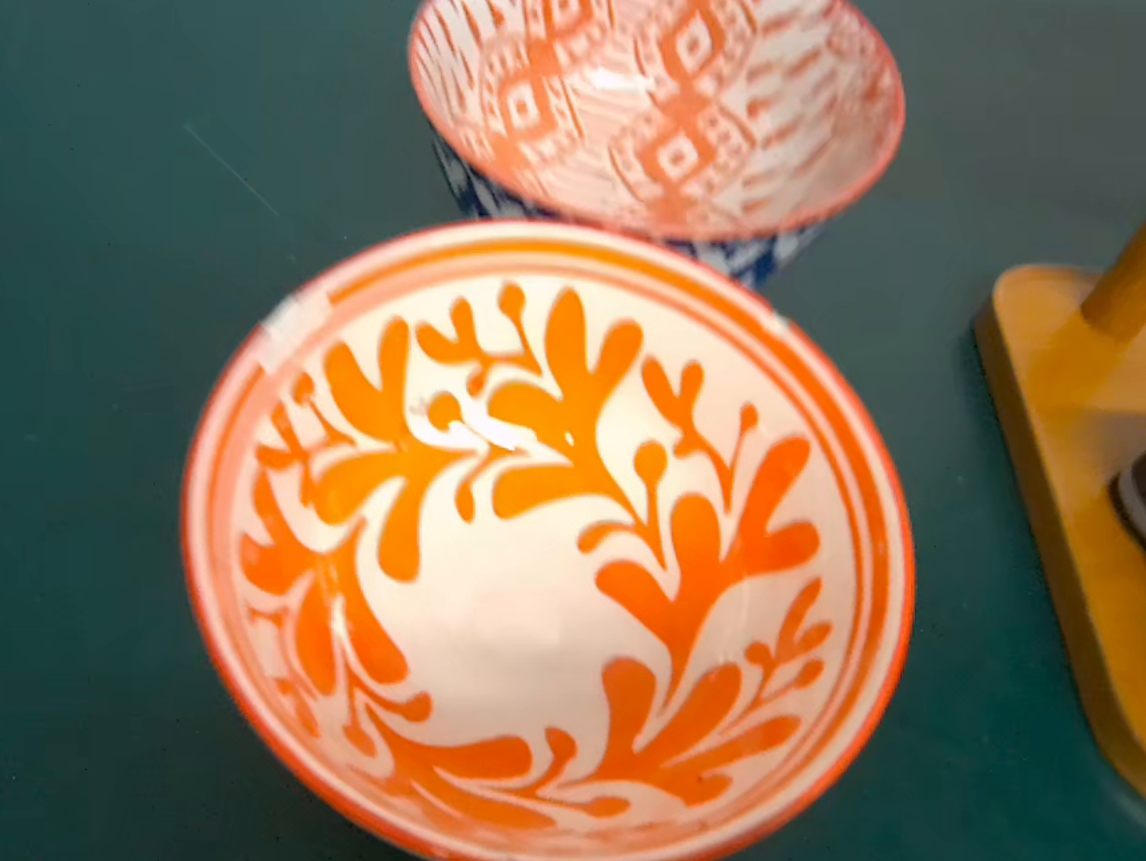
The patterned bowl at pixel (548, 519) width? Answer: approximately 11 centimetres
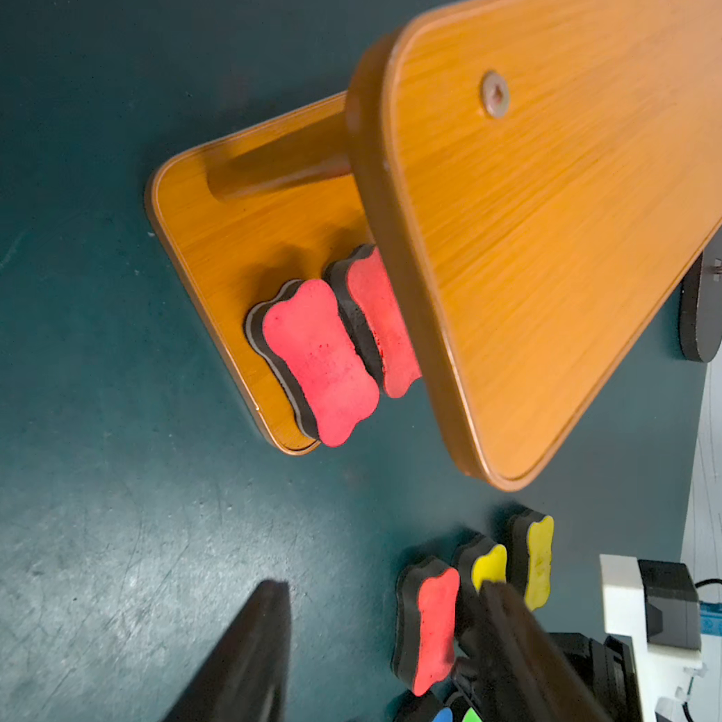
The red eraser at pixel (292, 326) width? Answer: approximately 4 centimetres
